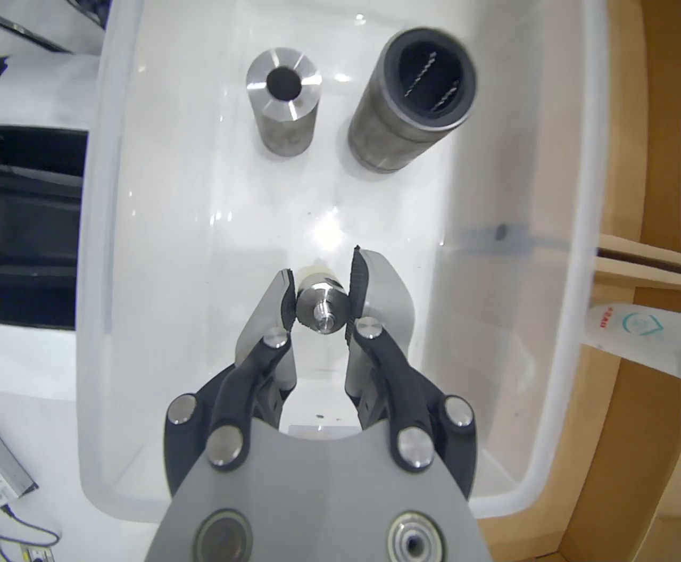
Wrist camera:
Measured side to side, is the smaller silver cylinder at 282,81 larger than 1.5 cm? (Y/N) Y
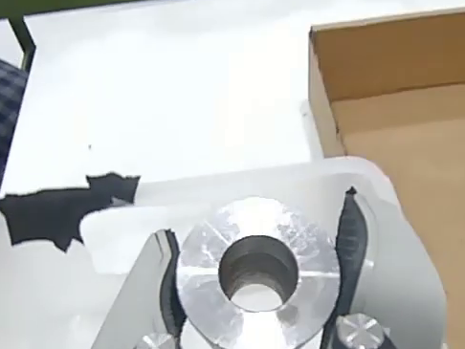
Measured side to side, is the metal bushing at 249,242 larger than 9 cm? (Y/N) N
